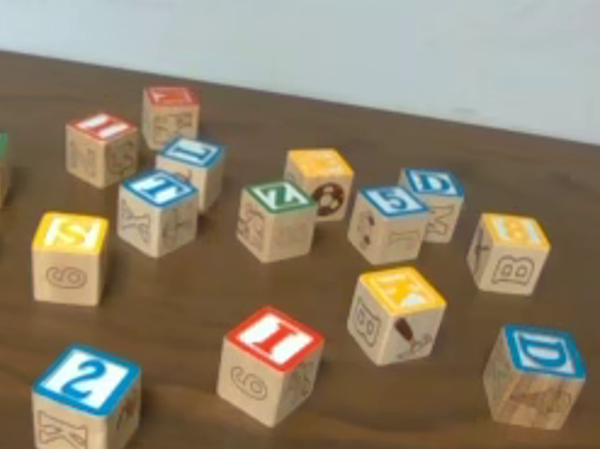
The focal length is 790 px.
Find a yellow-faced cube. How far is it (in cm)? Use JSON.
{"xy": [397, 302], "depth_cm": 34.6}
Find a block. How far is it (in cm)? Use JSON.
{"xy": [91, 387], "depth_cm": 27.9}
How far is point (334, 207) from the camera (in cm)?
44.1
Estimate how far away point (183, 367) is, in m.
0.339
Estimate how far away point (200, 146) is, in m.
0.436
